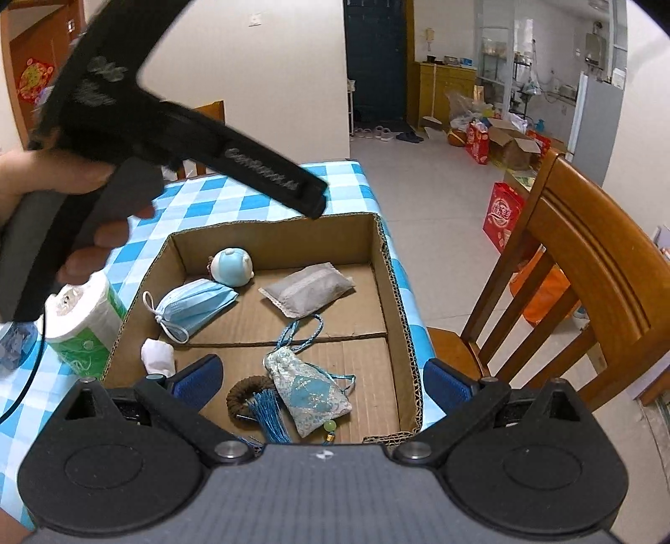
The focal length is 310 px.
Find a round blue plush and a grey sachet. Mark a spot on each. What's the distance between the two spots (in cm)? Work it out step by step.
Round blue plush: pixel (233, 266), depth ≈ 33.1 cm
Grey sachet: pixel (306, 287), depth ≈ 31.6 cm
Offset in the image plane ≈ 8.5 cm
Depth offset = 33.1 - 31.6 = 1.5 cm
Total distance = √(offset in the image plane² + depth offset²) = √(8.5² + 1.5²) = 8.6 cm
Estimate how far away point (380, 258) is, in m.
0.30
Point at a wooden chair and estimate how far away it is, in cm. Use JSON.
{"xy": [586, 268], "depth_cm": 33.4}
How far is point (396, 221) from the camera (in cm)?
179.5
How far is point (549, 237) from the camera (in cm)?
41.9
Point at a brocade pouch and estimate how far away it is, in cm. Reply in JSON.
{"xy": [310, 389], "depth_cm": 23.5}
